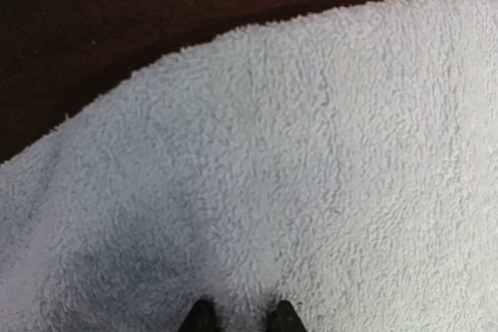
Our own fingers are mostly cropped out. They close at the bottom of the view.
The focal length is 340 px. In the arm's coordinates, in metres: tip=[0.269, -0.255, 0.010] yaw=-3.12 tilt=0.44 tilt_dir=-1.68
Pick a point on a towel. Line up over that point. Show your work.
Towel: at (347, 163)
Spot straight below the gripper: (242, 316)
Offset right in the picture: about 0.030 m
Offset up in the picture: about 0.046 m
Picture right, in the arm's axes = (cos(yaw), sin(yaw)) = (cos(-3.12), sin(-3.12)) = (-1.000, -0.022)
Picture up, in the arm's axes = (-sin(yaw), cos(yaw)) = (0.022, -1.000)
Move = offset right * picture right + offset up * picture up = 0.030 * (-1.000, -0.022) + 0.046 * (0.022, -1.000) = (-0.029, -0.047) m
Goal = tip + move = (0.269, -0.255) + (-0.029, -0.047) = (0.240, -0.302) m
Length of the move = sqrt((-0.029)^2 + (-0.047)^2) = 0.055 m
Lined up already (within 0.02 m)? 0.055 >= 0.02, so no
